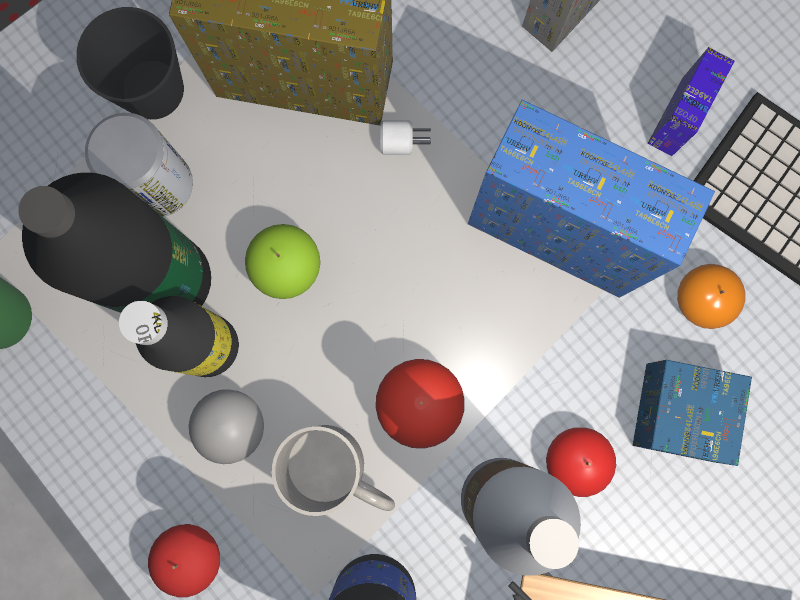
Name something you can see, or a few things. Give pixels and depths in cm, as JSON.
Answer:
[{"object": "box", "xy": [692, 411], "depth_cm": 81.8}, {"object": "mug", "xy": [323, 472], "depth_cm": 87.5}]

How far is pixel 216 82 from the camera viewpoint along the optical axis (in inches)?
34.50

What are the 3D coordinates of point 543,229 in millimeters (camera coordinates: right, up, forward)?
(120, 59, 790)

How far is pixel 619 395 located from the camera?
888 millimetres

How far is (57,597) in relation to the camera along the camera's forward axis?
1452 millimetres

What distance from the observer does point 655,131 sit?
90.1 cm

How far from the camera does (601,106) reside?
92.1cm

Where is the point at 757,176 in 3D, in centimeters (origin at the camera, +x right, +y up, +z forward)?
(33.9, 11.7, 89.8)

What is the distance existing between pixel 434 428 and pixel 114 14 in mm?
462

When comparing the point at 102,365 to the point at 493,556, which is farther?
the point at 102,365

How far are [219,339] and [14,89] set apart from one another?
0.35 m

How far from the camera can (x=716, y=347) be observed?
893 millimetres

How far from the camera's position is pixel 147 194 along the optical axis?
0.82m

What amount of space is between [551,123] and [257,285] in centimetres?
30.5

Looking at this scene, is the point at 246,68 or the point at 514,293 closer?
the point at 246,68

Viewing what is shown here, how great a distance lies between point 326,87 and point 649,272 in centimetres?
32.1

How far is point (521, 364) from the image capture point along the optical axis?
2.922ft

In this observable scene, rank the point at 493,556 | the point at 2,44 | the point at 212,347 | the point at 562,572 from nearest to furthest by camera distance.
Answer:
the point at 493,556 → the point at 212,347 → the point at 562,572 → the point at 2,44
